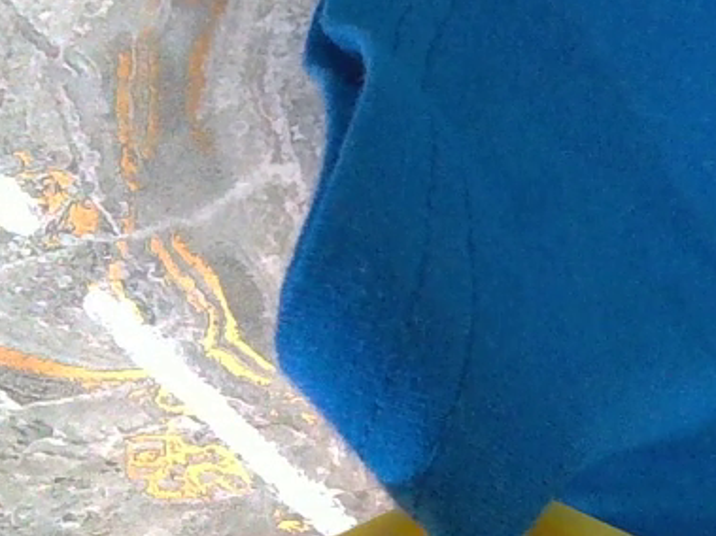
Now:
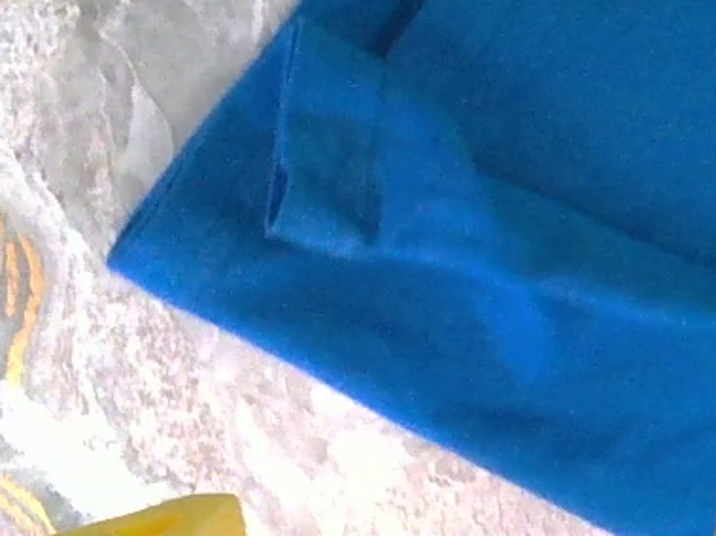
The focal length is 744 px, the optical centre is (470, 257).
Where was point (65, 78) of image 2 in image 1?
out of view
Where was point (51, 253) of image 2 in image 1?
out of view
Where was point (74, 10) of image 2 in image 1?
out of view
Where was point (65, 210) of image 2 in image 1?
out of view
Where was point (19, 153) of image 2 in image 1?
out of view
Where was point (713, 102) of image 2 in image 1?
out of view
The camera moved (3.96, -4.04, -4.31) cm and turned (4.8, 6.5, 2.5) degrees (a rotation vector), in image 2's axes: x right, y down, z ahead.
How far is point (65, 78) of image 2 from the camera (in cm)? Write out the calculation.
In image 1: out of view, so can't triangulate
Depth ≈ 14.8 cm
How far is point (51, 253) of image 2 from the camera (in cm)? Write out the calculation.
In image 1: out of view, so can't triangulate
Depth ≈ 15.7 cm
